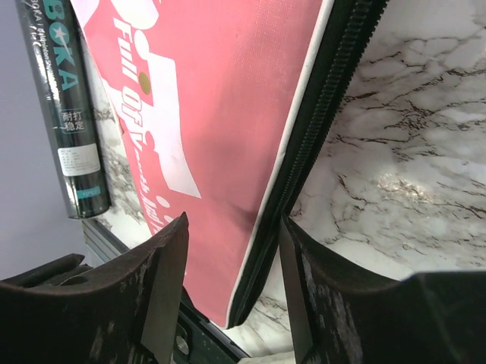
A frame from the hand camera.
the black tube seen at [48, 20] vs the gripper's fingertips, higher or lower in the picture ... higher
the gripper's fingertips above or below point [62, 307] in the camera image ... above
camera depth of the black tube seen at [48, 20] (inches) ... 15.4
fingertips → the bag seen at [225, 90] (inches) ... 2.5
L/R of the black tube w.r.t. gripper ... left
